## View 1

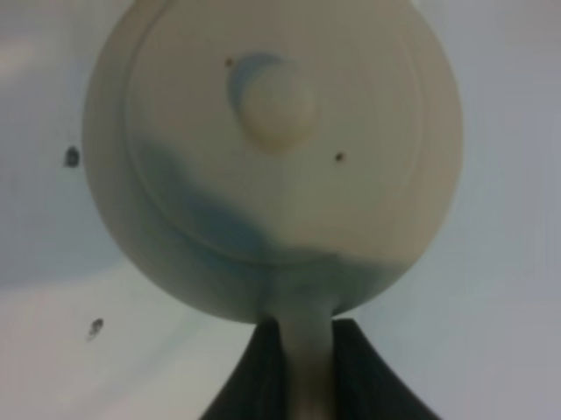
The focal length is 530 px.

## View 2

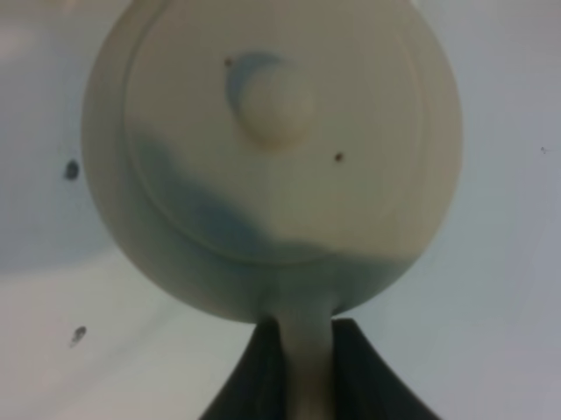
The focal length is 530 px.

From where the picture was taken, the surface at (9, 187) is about one hundred seventy-six millimetres away.
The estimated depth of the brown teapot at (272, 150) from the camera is one hundred eighty millimetres.
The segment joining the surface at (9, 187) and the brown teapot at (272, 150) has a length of eighty-seven millimetres.
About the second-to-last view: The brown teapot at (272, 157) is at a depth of one hundred sixty-seven millimetres.
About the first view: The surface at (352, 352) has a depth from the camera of ninety-eight millimetres.
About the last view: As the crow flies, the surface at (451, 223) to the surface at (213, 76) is one hundred seventy-nine millimetres.
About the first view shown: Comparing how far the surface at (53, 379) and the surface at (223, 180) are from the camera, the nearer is the surface at (223, 180).
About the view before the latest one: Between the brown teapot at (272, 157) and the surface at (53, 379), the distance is one hundred thirty millimetres.
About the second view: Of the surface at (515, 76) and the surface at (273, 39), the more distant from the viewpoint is the surface at (515, 76).
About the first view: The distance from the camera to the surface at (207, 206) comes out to one hundred sixty-three millimetres.
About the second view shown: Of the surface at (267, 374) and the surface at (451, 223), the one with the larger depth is the surface at (451, 223).
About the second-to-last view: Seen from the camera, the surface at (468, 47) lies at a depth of two hundred fifty-seven millimetres.
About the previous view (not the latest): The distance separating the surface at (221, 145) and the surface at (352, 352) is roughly eighty-seven millimetres.
